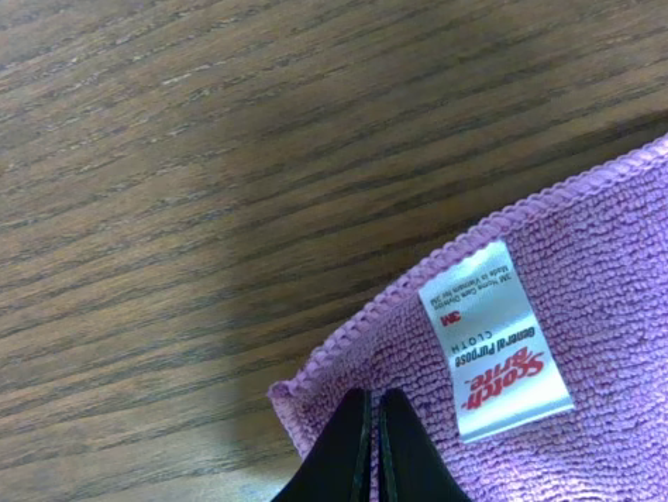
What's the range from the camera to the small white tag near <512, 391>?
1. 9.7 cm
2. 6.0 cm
1.
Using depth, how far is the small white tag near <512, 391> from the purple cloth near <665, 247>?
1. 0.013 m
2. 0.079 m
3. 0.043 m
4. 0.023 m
3.
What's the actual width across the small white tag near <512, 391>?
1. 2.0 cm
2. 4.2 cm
1.
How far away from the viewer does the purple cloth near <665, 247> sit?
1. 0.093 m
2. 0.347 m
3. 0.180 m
1.
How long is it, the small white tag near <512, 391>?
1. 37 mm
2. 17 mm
1.
